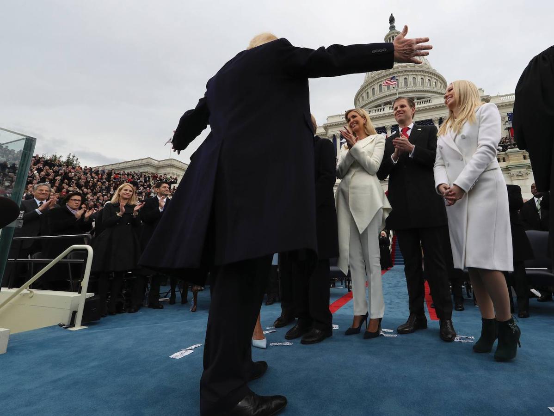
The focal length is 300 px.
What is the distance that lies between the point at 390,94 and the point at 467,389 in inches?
2203

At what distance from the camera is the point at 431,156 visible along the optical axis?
2.48m

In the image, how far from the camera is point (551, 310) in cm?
363

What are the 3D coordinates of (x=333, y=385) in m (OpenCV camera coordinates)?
(0.26, 0.81, 1.37)

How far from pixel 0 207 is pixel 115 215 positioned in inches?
142

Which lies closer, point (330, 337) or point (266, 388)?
point (266, 388)

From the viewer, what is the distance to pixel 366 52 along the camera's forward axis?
1184 mm

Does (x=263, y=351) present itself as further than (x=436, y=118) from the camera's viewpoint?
No

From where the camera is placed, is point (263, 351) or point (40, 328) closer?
point (263, 351)

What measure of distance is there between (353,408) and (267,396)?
13.4 inches

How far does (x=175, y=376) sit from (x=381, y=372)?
104 cm

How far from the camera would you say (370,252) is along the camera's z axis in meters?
2.39

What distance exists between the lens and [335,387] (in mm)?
1347

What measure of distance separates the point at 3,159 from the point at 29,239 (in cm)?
223

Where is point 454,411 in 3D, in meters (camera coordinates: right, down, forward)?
(0.67, 0.77, 1.13)

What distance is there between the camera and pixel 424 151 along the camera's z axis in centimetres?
248

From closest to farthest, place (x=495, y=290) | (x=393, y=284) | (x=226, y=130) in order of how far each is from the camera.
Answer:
(x=226, y=130)
(x=495, y=290)
(x=393, y=284)

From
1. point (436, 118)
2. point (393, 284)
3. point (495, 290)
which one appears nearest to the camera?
point (495, 290)

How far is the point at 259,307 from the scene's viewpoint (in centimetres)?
121

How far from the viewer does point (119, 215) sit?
4.21 meters

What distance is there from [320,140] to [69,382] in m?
2.30

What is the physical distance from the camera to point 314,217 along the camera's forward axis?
1165 millimetres

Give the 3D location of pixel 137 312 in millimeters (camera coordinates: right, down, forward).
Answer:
(-1904, 1420, 4070)
